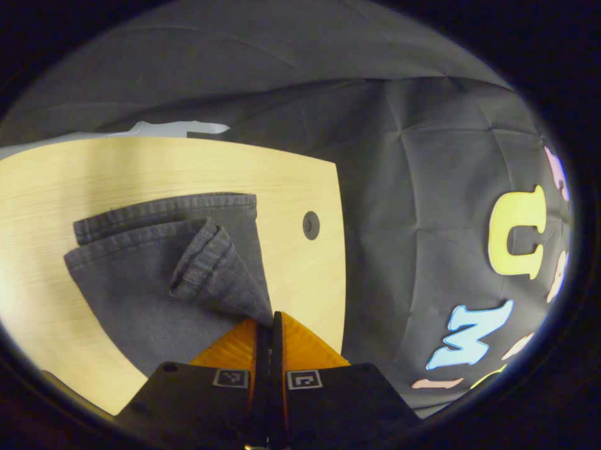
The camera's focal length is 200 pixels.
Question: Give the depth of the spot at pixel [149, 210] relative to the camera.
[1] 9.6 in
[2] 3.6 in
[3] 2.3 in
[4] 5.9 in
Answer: [4]

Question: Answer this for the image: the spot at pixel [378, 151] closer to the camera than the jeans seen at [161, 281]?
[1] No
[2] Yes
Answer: [1]

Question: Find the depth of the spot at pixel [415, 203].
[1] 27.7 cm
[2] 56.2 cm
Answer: [2]

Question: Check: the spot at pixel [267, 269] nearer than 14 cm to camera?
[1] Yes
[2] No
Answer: [2]

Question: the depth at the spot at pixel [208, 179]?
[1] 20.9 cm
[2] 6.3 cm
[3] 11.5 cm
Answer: [1]

